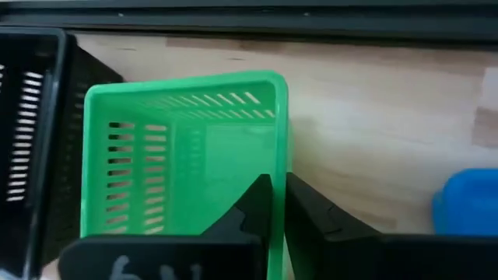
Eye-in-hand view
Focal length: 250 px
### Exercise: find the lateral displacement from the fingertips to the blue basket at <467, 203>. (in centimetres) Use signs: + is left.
-9.0

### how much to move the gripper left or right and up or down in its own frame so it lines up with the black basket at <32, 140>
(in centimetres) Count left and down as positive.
(20.6, 2.2)

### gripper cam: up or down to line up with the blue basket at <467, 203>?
down

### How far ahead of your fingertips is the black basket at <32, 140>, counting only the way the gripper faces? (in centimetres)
11.1

